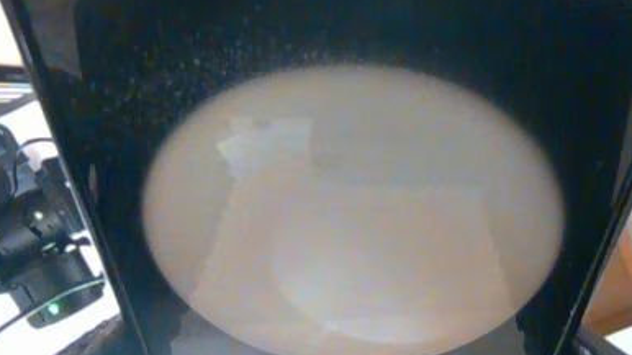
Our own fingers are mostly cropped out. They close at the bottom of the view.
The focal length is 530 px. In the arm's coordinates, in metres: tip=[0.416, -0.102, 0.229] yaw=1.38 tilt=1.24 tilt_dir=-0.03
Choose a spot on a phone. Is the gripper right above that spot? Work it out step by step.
Phone: at (359, 56)
Spot straight below the gripper: (352, 345)
Offset right in the picture ≈ 0.020 m
Offset up in the picture ≈ 0.031 m
Picture right, in the arm's axes = (cos(yaw), sin(yaw)) = (cos(1.38), sin(1.38)) = (0.190, 0.982)
Picture up, in the arm's axes = (-sin(yaw), cos(yaw)) = (-0.982, 0.190)
Move = offset right × picture right + offset up × picture up = 0.020 × (0.190, 0.982) + 0.031 × (-0.982, 0.190) = (-0.027, 0.026) m
Target = tip + move = (0.416, -0.102) + (-0.027, 0.026) = (0.389, -0.076) m
Length of the move = √((-0.027)² + 0.026²) = 0.037 m
Lined up (within 0.02 m)? 0.037 ≥ 0.02, so no
